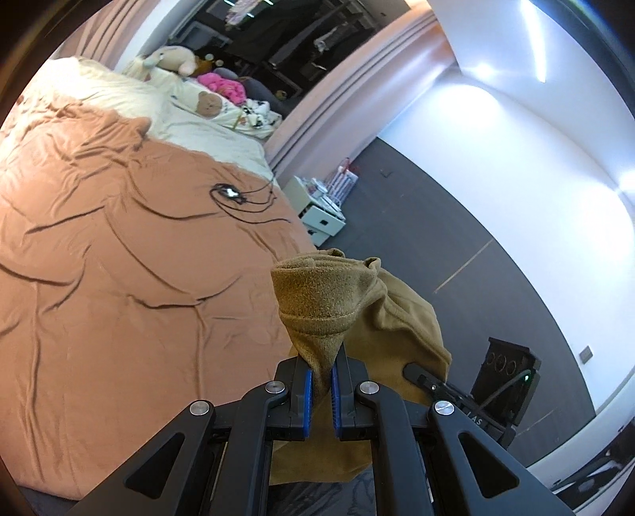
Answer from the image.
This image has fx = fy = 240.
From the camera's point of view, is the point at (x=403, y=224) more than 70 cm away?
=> yes
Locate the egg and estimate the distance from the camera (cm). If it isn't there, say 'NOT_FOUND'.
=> NOT_FOUND
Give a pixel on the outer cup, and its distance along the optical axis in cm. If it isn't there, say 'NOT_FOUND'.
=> NOT_FOUND
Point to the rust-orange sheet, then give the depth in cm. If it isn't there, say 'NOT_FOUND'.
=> (x=119, y=278), 32.0 cm
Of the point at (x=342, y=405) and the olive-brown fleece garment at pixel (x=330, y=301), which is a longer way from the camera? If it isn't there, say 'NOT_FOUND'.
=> olive-brown fleece garment at pixel (x=330, y=301)
